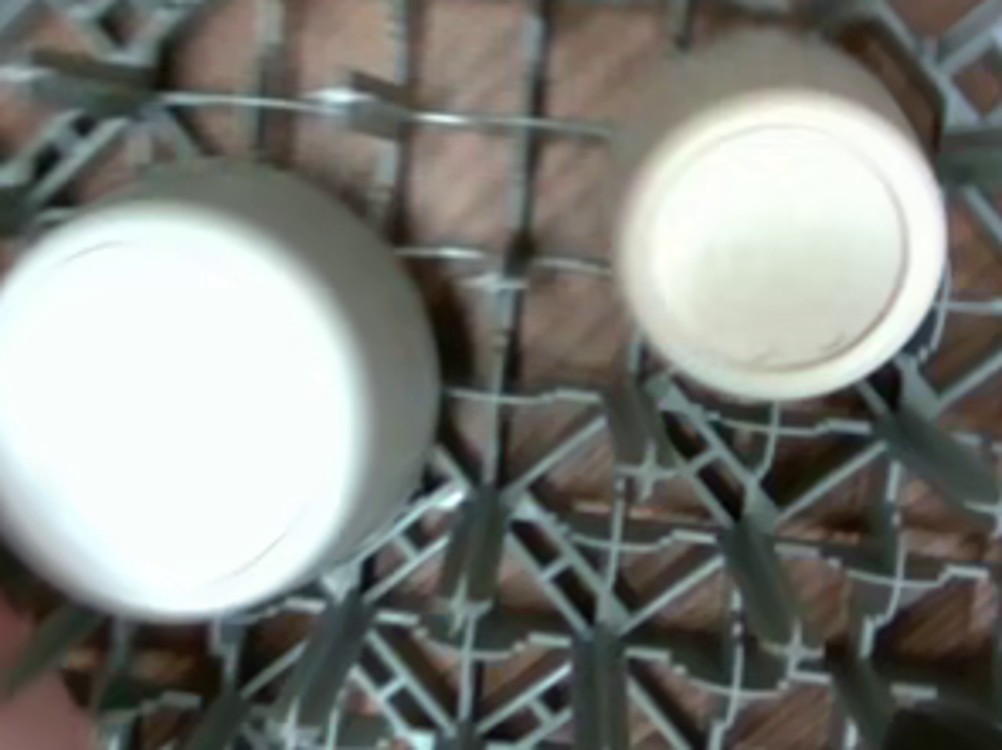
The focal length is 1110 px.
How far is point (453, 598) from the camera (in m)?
0.32
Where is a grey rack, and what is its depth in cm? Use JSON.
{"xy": [541, 727], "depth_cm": 33.4}
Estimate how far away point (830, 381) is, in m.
0.20
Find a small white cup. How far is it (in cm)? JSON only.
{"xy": [782, 205], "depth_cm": 19.3}
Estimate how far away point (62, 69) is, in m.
0.30
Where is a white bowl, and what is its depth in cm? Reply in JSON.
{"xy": [202, 368], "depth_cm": 25.1}
